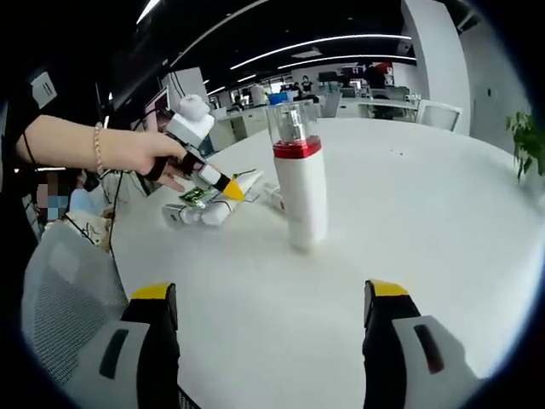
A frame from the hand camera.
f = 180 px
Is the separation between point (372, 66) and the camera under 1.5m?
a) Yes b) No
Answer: b) No
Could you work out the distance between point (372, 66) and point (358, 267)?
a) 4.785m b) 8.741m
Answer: a) 4.785m
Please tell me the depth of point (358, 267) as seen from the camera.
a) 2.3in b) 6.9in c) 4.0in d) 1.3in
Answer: b) 6.9in
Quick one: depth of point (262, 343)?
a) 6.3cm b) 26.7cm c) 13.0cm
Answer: c) 13.0cm
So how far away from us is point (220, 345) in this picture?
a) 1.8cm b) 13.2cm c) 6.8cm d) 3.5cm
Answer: b) 13.2cm
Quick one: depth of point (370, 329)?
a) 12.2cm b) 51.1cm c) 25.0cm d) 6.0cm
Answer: d) 6.0cm
